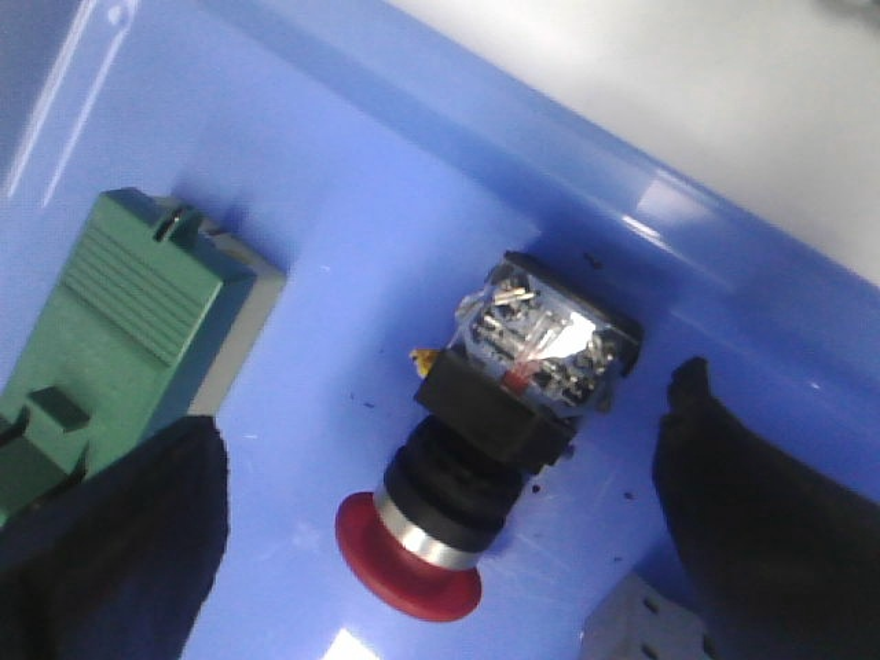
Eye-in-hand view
(1) Claim one: the button seen at (481, 446) sits left of the green block seen at (131, 332). Claim two: the button seen at (481, 446) sits right of the green block seen at (131, 332). Which claim is false, the second claim or the first claim?
A) the first claim
B) the second claim
Solution: A
(2) In a left-right flipped copy of this picture, which side would the button seen at (481, 446) be on relative to the green block seen at (131, 332), left or right?
A) right
B) left
Solution: B
